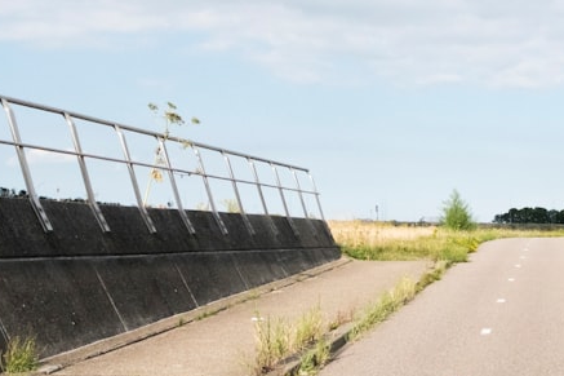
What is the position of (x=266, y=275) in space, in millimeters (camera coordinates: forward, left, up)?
(25417, 323, -1972)

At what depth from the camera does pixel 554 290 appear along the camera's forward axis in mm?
23951

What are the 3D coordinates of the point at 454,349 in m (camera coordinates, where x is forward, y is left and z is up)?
(14.52, -2.26, -2.12)

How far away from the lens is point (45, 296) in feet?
45.6

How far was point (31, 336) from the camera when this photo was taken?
13.0 m

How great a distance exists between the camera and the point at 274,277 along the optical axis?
85.7 ft

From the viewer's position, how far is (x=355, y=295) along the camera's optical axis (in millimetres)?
22325

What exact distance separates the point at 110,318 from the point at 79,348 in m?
1.46

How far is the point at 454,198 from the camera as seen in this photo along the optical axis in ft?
254

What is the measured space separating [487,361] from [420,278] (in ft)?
43.6

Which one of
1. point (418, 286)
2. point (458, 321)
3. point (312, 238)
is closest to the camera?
point (458, 321)

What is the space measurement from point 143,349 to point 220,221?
32.8 ft

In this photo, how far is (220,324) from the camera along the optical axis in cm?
1692

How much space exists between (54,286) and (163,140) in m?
6.75

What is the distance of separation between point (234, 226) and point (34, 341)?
12.6m

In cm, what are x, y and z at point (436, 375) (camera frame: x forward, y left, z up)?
(1233, -172, -208)

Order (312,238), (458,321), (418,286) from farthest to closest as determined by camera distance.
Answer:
(312,238) → (418,286) → (458,321)

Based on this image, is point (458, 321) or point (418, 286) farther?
point (418, 286)

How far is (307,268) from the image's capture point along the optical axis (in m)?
30.1

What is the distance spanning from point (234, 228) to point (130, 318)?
30.6ft

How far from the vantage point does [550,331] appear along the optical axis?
16.3 meters

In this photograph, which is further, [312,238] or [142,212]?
[312,238]
